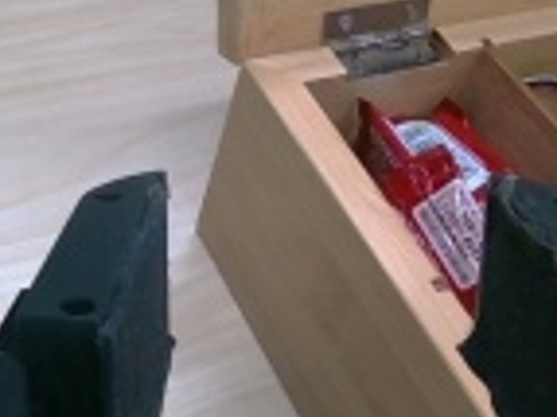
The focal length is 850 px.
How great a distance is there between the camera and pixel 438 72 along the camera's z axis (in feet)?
0.828

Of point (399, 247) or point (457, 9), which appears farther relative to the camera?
point (457, 9)

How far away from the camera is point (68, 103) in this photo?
0.994 feet

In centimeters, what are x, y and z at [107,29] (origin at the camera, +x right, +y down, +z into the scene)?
(-6.8, -7.1, 33.4)

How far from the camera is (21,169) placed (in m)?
0.279

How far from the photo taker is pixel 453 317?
187 millimetres

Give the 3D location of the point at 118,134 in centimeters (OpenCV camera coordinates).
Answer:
(-5.7, -2.6, 30.0)

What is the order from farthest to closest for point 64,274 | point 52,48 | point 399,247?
point 52,48 > point 399,247 > point 64,274

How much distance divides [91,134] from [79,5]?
0.071 meters

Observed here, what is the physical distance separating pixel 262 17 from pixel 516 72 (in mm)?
93

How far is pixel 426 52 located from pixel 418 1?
1.5 centimetres

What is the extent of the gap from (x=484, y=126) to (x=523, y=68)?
0.029 m

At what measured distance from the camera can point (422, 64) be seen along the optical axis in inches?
9.79

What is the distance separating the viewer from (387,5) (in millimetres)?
246

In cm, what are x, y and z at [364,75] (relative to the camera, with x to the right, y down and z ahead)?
(2.4, -3.7, 23.8)

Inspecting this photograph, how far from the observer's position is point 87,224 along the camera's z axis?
0.090 metres

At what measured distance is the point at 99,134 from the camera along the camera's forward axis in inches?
11.70

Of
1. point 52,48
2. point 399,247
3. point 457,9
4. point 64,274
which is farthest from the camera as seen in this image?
point 52,48

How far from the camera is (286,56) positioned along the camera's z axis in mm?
232

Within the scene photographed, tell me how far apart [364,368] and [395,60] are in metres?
0.091

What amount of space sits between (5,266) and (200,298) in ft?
0.196
